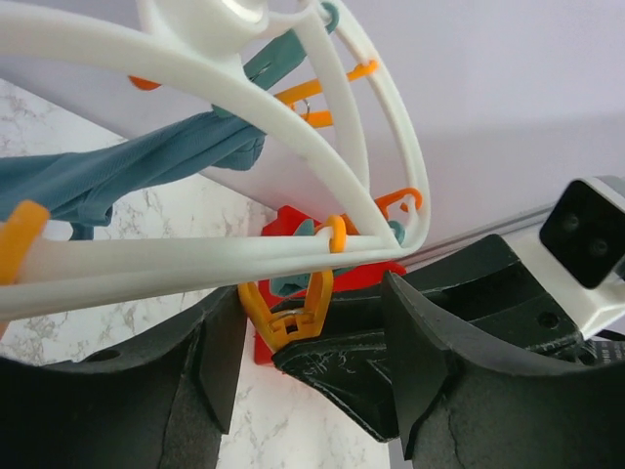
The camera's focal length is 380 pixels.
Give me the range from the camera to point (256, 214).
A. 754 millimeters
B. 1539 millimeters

A

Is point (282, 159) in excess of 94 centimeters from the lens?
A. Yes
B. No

B

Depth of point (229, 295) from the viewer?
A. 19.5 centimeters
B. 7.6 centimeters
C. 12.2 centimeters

C

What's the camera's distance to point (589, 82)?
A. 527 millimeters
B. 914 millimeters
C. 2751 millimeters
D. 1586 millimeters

A

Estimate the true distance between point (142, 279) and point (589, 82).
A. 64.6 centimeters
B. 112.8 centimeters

A

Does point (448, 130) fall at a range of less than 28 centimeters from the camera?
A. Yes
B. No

B

